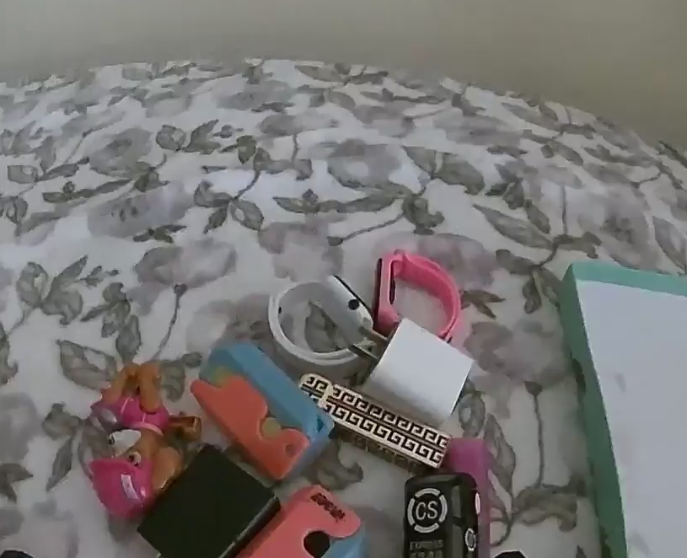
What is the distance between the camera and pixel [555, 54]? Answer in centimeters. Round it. 51
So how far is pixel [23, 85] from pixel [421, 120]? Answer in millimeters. 514
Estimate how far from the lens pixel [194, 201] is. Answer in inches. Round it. 14
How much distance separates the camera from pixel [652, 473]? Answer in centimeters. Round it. 23
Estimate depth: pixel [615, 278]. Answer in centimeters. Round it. 30
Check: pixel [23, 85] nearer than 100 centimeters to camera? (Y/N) Y.
